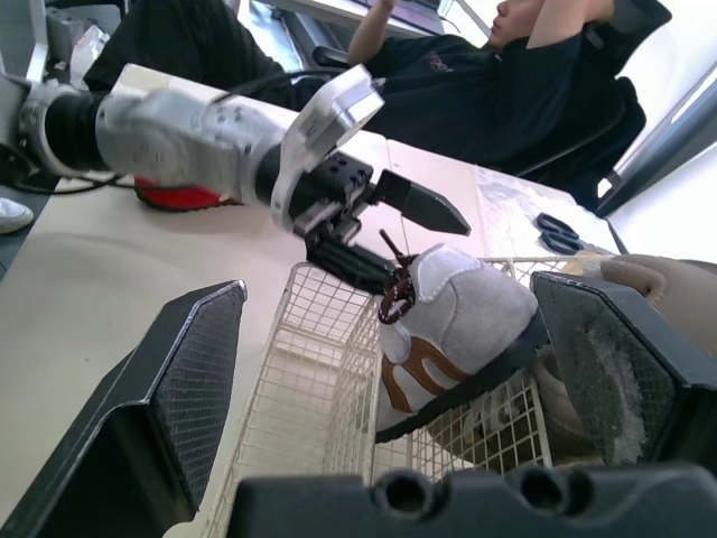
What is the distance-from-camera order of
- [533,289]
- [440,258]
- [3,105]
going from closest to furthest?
[533,289] < [440,258] < [3,105]

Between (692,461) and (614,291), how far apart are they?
0.094ft

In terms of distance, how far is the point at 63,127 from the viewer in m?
0.308

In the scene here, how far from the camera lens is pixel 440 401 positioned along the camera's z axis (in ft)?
0.722

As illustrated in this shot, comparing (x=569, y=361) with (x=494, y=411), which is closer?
(x=569, y=361)

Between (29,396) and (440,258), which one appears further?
(29,396)

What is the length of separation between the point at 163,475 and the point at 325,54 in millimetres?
1115

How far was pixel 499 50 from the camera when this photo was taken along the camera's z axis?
943 millimetres

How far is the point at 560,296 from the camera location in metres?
0.092

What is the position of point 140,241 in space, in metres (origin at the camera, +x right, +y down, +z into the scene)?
(-0.209, -0.026, 0.414)

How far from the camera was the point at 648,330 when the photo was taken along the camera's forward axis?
6.8 centimetres

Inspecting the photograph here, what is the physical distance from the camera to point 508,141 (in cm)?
92.6

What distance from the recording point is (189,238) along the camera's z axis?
1.433 ft

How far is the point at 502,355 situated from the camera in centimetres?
19.5

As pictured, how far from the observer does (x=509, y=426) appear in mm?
217

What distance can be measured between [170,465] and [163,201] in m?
0.413

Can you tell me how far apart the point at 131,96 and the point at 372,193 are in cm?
18.1

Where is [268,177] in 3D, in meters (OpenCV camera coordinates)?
(-0.060, -0.060, 0.287)

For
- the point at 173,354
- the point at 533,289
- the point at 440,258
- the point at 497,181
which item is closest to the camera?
the point at 173,354

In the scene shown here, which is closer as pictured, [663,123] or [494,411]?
[494,411]

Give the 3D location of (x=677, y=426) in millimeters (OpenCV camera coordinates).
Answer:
(45, 22, 61)

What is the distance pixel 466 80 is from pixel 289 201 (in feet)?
2.529

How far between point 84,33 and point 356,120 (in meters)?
1.659
